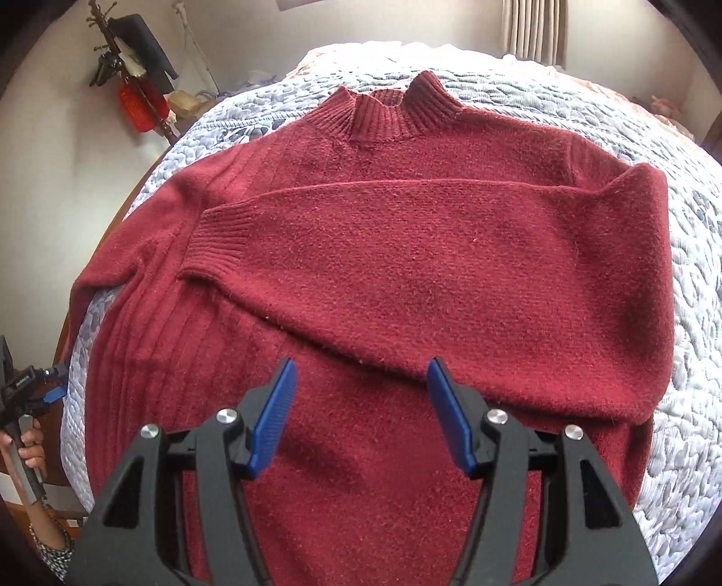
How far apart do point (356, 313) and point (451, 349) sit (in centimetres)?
5.9

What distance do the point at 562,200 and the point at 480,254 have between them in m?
0.08

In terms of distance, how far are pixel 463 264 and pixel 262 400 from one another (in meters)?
0.13

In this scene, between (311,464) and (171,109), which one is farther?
(171,109)

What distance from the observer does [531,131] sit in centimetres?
16.2

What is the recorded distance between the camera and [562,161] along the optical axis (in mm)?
150

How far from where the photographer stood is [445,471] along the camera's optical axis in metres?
0.12

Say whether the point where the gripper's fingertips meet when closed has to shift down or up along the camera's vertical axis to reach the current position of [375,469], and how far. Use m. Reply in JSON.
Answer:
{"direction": "down", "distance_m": 0.057}

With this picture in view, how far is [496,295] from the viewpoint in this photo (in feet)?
0.48

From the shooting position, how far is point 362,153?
21.7 cm

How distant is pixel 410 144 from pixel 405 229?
0.09m

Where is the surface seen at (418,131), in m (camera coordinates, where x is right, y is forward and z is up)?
(0.048, 0.204, 0.141)

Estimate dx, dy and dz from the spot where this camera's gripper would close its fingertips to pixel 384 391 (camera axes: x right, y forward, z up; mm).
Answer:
(11, 15, -15)

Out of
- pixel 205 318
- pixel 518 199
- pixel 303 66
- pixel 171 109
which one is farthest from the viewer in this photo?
pixel 171 109

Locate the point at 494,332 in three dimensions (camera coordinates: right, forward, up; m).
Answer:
(0.072, 0.140, -0.020)

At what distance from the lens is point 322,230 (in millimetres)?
197

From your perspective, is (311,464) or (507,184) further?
(507,184)

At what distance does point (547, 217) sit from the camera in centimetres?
14.9

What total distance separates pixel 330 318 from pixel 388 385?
0.05 meters

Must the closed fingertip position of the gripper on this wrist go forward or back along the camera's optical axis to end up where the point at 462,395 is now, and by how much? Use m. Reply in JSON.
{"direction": "back", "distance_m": 0.041}

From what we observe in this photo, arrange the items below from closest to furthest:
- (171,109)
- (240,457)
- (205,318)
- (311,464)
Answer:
(240,457)
(311,464)
(205,318)
(171,109)

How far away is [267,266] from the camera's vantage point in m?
0.20

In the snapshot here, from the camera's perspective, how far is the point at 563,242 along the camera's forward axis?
142 millimetres

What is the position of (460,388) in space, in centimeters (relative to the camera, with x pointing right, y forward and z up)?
(3.5, 9.2, -3.3)

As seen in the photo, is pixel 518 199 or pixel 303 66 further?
pixel 303 66

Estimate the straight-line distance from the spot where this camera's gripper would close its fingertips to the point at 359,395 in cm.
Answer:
2.5

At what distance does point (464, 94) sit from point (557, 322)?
0.23 metres
